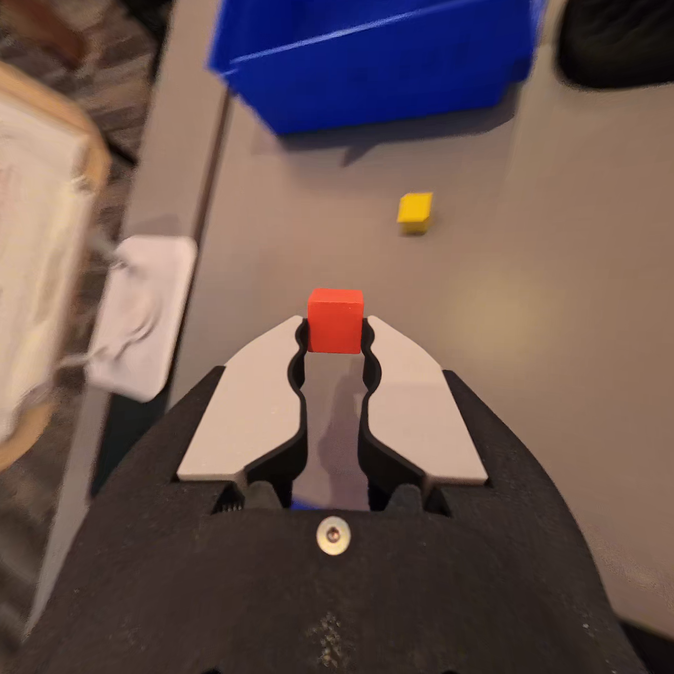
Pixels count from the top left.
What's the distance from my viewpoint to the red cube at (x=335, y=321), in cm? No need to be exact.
13 cm.

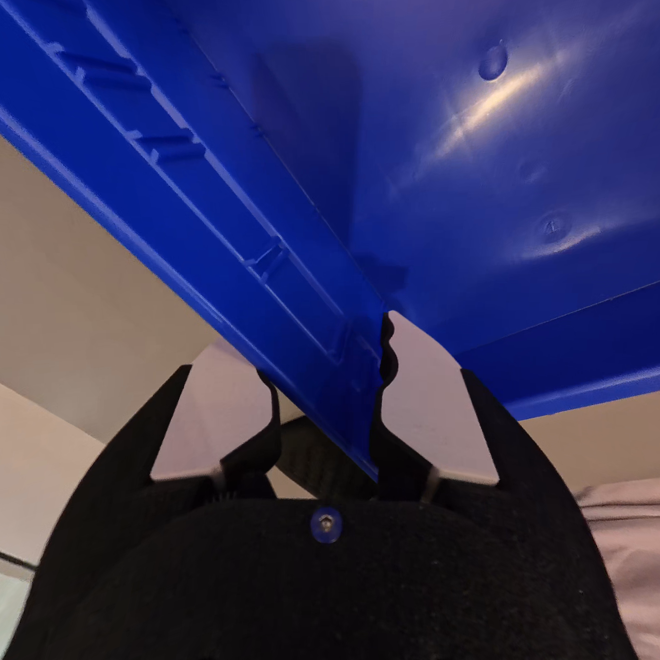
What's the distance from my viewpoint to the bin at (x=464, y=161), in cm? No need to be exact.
13 cm.

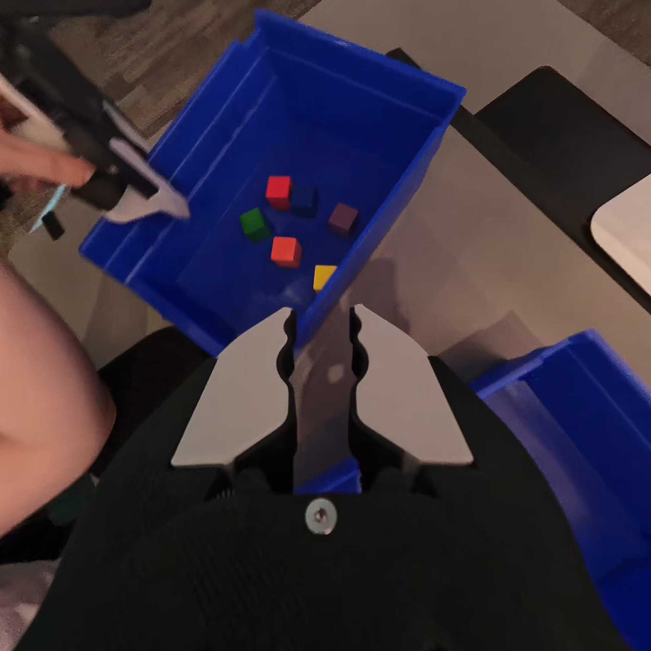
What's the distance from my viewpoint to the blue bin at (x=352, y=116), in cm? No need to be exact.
28 cm.

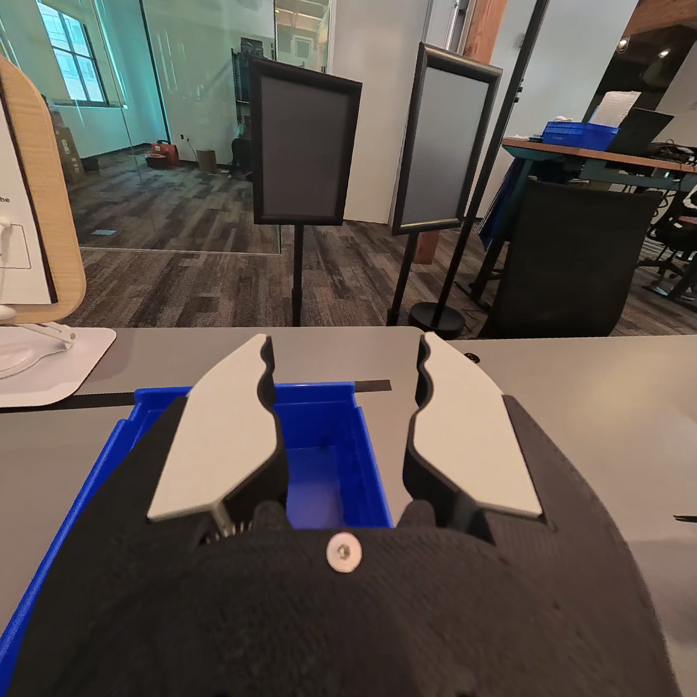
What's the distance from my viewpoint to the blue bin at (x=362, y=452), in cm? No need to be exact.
27 cm.

